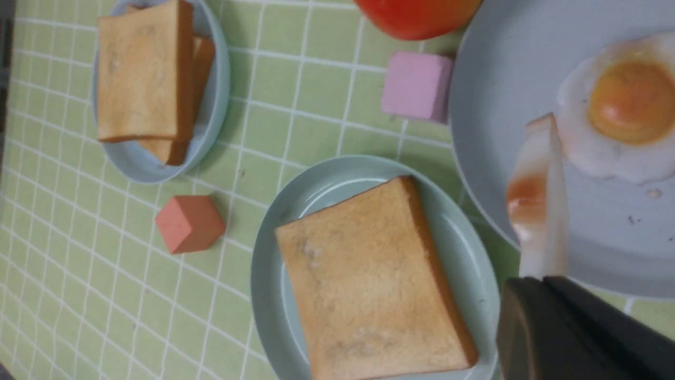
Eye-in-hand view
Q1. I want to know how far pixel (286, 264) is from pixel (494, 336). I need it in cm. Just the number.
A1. 15

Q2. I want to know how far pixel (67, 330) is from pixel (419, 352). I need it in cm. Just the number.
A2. 46

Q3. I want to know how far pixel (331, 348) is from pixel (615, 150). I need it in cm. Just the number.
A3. 21

